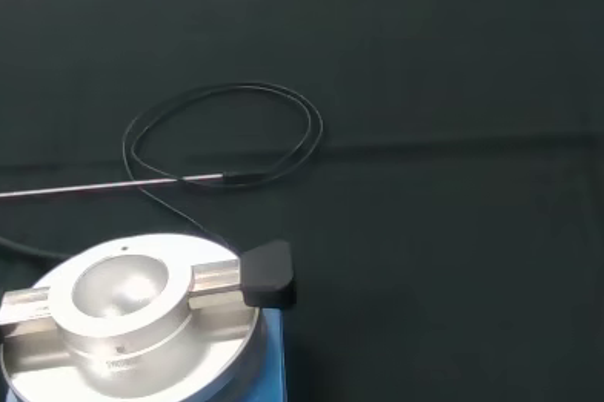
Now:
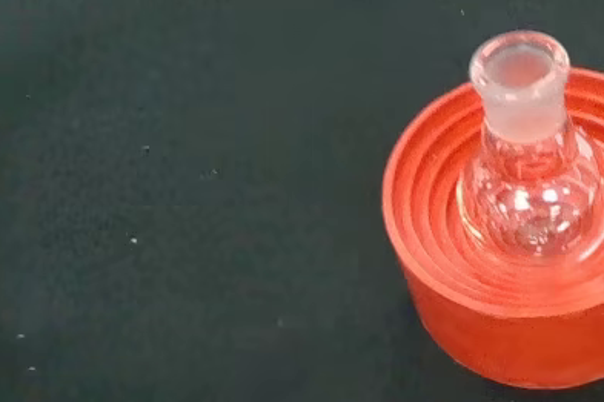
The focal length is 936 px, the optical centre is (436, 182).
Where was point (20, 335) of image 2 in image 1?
out of view
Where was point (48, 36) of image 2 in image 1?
[382, 282]
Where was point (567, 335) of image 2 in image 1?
out of view
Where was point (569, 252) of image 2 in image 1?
out of view
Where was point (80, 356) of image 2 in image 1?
out of view
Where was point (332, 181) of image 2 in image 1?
out of view
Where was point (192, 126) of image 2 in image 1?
[477, 367]
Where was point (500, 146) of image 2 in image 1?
out of view
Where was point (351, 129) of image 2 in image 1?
[578, 395]
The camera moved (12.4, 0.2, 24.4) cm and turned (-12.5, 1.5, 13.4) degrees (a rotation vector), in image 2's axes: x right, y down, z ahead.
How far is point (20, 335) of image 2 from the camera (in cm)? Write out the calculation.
In image 1: out of view, so can't triangulate
Estimated depth: about 34.3 cm
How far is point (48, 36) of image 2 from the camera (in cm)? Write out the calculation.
In image 1: (382, 282)
Lens distortion: small
Corrected for the turn = (382, 282) rotated by (12.5, -1.5, -13.4) degrees = (358, 92)
Shift in x = 358 - 48 = 310 px
Pixels from centre = 358 - 436 = -78 px
Depth = (focal length * move right - pixels from centre * move ahead) / shift = (936 * 12.4 - (-78) * 24.4) / 310 = (11606.4 - (-1903.2)) / 310 = 13509.6 / 310 = 43.6 cm
